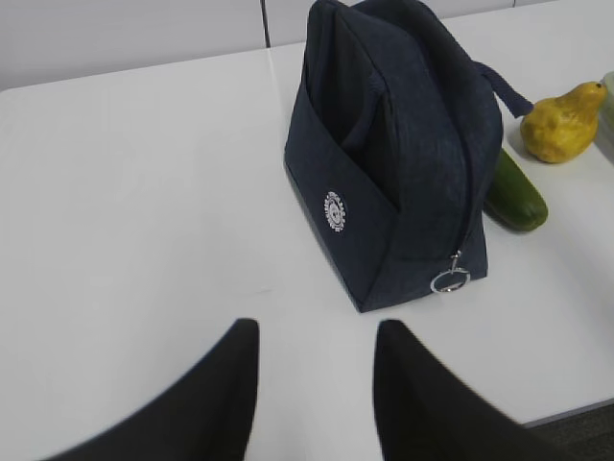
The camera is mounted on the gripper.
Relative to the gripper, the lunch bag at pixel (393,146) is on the right.
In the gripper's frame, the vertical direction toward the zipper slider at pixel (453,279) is down.
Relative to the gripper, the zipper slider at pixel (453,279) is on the right.
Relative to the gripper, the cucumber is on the right.
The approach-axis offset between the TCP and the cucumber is 31.3 centimetres.
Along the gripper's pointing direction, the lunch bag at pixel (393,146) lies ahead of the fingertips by 18.6 centimetres.
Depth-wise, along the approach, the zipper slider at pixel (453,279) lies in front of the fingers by 23.1 centimetres.
